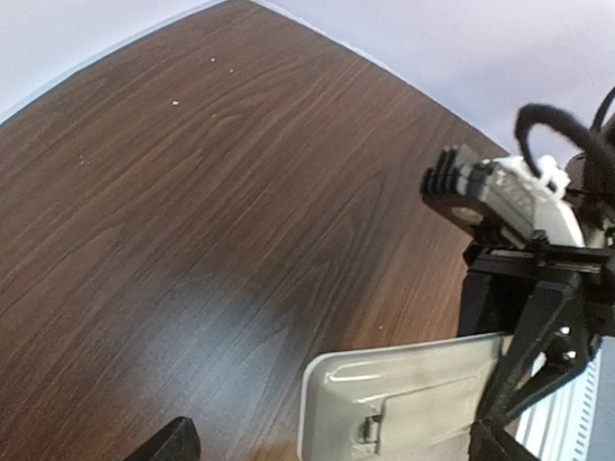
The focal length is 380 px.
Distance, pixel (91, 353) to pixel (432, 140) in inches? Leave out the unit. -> 20.0
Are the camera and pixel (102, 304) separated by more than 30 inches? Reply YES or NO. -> NO.
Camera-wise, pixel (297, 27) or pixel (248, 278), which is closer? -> pixel (248, 278)
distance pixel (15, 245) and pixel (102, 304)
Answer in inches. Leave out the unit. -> 4.6
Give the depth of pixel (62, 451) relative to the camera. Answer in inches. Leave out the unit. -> 8.6
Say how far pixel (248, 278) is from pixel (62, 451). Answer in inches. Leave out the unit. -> 8.9
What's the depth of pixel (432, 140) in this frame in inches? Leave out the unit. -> 21.0
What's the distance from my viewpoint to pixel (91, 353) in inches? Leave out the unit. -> 10.5
